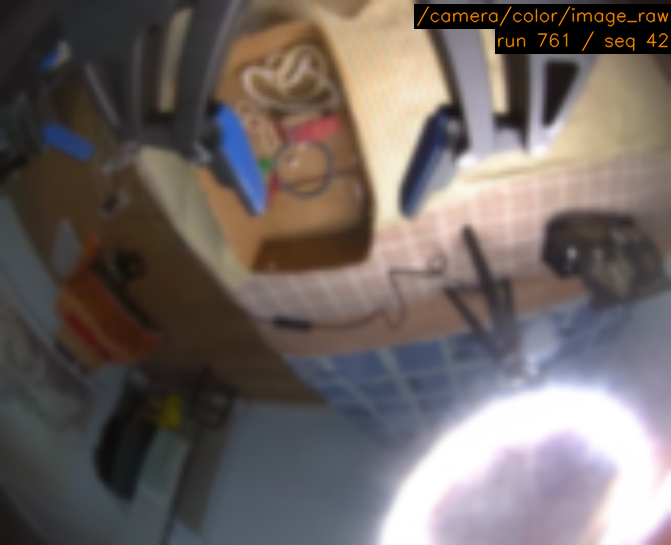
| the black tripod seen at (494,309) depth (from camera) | 10 inches |
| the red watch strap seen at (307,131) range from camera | 8 inches |
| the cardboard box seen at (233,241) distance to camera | 12 inches |
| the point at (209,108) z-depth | 2 inches |
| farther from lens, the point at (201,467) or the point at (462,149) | The point at (201,467) |
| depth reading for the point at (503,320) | 10 inches |
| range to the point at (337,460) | 53 inches |
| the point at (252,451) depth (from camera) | 61 inches |
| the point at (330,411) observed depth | 65 inches |
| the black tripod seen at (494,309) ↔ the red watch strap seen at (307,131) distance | 11 inches |
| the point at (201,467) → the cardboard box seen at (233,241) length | 87 inches |
